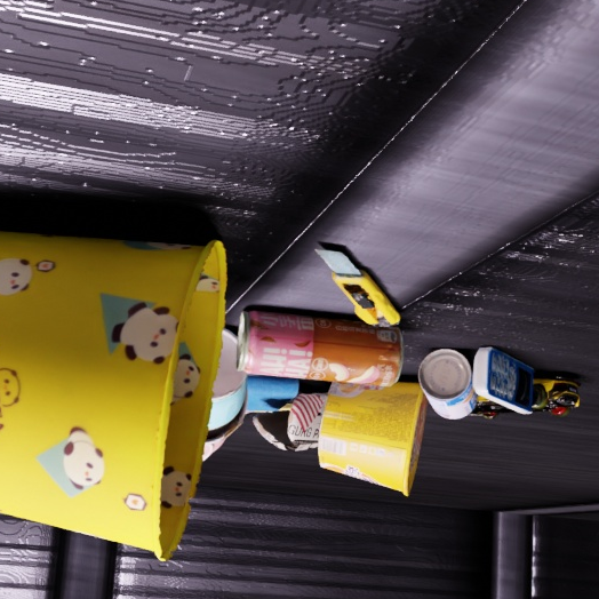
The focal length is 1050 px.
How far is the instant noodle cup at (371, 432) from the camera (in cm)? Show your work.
Opposite edges: (403, 381), (403, 494)
Actual size parallel to the image plane ≈ 13.3 cm
Size in pixels = 494 - 381 = 113 px
Depth = focal length · actual size / size in pixels = 1050 · 13.3 / 113 = 123.6 cm
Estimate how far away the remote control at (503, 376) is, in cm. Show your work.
Opposite edges: (479, 348), (531, 412)
Actual size parallel to the image plane ≈ 8.5 cm
Size in pixels = √((531 - 479)² + (412 - 348)²) = 82 px
Depth = focal length · actual size / size in pixels = 1050 · 8.5 / 82 = 108.8 cm
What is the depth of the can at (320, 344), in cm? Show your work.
Opposite edges: (238, 340), (403, 357)
Actual size parallel to the image plane ≈ 15.1 cm
Size in pixels = √((403 - 238)² + (357 - 340)²) = 166 px
Depth = focal length · actual size / size in pixels = 1050 · 15.1 / 166 = 95.5 cm
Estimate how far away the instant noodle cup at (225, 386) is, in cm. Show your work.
Opposite edges: (224, 328), (206, 459)
Actual size parallel to the image plane ≈ 13.3 cm
Size in pixels = √((224 - 206)² + (459 - 328)²) = 132 px
Depth = focal length · actual size / size in pixels = 1050 · 13.3 / 132 = 105.8 cm
